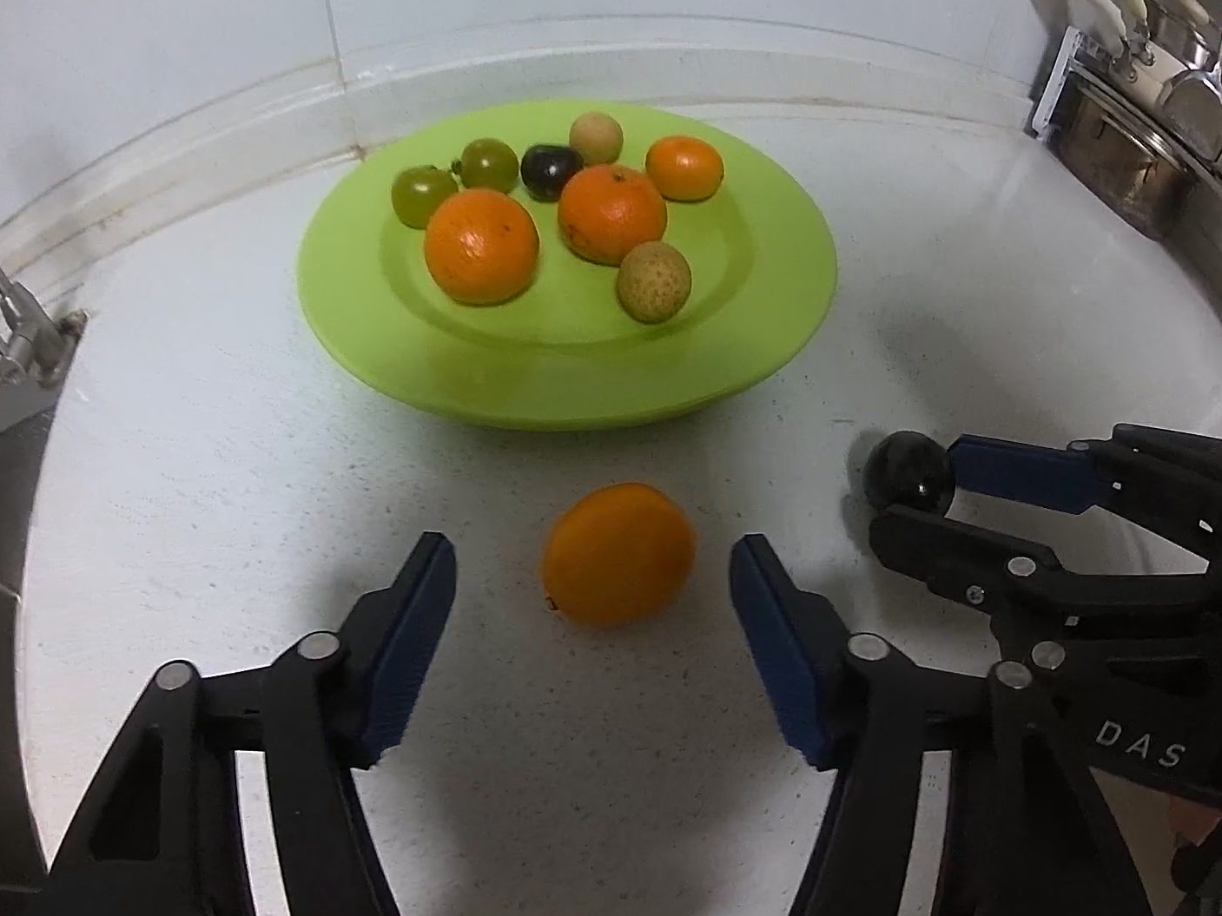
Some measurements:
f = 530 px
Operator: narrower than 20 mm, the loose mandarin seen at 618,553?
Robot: no
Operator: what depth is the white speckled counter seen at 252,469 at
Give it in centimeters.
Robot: 14.8 cm
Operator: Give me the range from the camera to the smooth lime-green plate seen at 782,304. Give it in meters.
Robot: 0.176 m
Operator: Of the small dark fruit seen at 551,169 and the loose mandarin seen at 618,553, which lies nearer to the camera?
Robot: the loose mandarin
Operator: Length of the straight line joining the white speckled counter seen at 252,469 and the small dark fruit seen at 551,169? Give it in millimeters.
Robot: 166 mm
